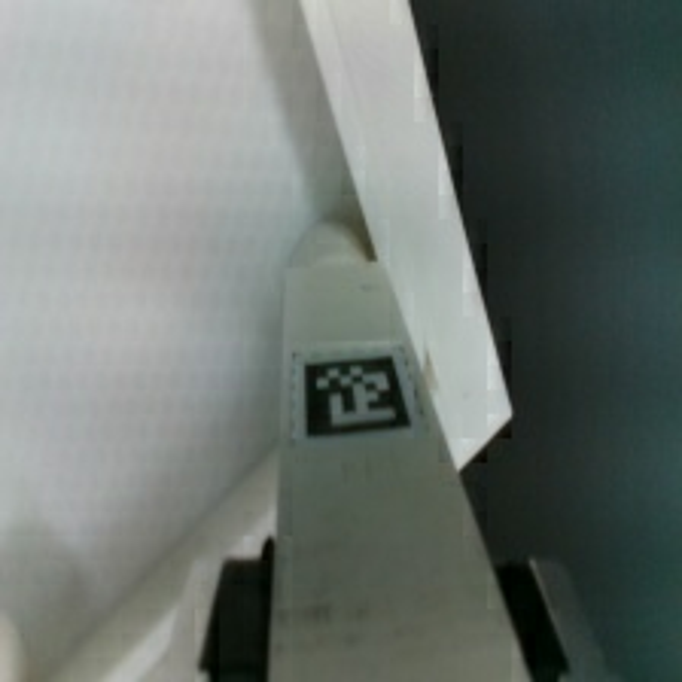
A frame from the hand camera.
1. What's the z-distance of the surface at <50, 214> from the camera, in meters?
That's 0.166 meters.
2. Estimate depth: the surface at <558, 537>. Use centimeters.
Its depth is about 22.1 centimeters.
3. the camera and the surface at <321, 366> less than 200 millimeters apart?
Yes
